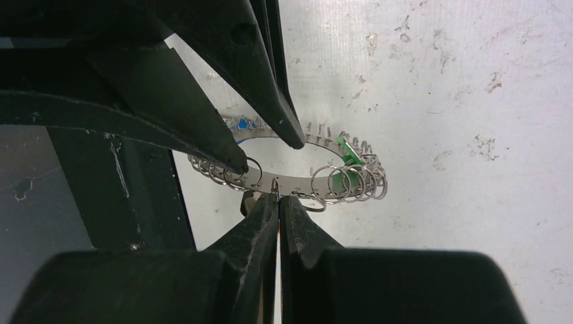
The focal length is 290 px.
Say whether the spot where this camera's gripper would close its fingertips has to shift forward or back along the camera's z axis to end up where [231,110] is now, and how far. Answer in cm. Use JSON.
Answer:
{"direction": "forward", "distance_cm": 16.7}

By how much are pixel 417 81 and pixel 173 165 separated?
0.928 ft

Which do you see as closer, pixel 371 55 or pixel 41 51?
pixel 41 51

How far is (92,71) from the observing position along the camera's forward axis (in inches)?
3.42

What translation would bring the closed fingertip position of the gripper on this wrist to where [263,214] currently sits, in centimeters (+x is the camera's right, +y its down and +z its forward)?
(-0.4, 0.1, -4.3)

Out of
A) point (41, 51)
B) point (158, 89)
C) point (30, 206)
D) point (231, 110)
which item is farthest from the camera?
point (30, 206)

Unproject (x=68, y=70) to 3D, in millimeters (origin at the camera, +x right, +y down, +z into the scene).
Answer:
(-61, -26, 81)

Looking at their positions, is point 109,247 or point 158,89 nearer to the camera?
point 158,89

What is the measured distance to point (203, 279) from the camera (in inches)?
1.46

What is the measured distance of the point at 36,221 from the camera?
37.5 centimetres

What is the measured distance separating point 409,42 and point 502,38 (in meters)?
0.089

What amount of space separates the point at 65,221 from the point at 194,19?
412 mm

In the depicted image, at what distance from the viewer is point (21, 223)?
0.377 metres

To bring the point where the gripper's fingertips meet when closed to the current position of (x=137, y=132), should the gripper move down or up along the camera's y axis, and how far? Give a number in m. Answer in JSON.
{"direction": "up", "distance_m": 0.029}

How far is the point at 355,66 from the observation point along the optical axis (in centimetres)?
29.6

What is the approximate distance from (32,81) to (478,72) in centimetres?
34.8

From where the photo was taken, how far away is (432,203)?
34.6 cm

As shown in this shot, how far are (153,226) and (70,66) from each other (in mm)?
326

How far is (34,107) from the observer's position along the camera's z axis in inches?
3.11

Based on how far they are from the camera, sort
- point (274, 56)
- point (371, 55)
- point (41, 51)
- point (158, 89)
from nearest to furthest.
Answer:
point (41, 51) → point (158, 89) → point (274, 56) → point (371, 55)

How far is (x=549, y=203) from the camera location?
0.341 meters

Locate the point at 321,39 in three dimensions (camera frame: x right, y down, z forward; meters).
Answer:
(0.036, -0.120, 0.289)

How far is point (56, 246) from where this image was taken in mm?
388

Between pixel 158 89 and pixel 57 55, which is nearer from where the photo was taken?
pixel 57 55

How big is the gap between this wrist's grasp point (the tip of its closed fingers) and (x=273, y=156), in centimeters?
18.6

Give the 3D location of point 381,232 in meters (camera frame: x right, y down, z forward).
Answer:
(0.120, 0.088, 0.363)

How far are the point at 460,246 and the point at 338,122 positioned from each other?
0.740 ft
